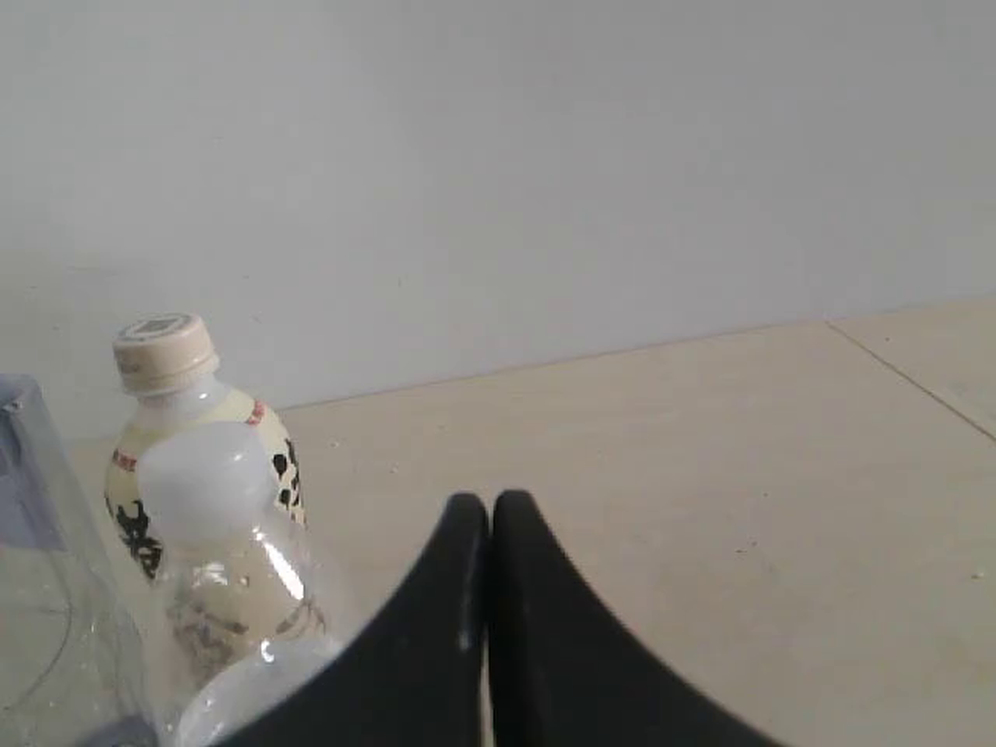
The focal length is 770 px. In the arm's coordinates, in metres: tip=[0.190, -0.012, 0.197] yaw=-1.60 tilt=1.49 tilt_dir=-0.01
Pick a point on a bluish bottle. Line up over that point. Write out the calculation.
Bluish bottle: pixel (31, 515)
Going straight down, the gripper lands: below the image
Offset right in the image ≈ -0.169 m
Offset up in the image ≈ 0.120 m
Image right, in the arm's axes = (cos(yaw), sin(yaw)) = (cos(-1.60), sin(-1.60)) = (-0.029, -1.000)
Image up, in the arm's axes = (-sin(yaw), cos(yaw)) = (1.000, -0.029)
Move = offset right · image right + offset up · image up = -0.169 · (-0.029, -1.000) + 0.120 · (1.000, -0.029) = (0.125, 0.166) m
Goal = tip + move = (0.190, -0.012) + (0.125, 0.166) = (0.315, 0.154) m
Distance to move = √(0.125² + 0.166²) = 0.208 m
Lined up already (within 0.02 m)? 0.208 ≥ 0.02, so no
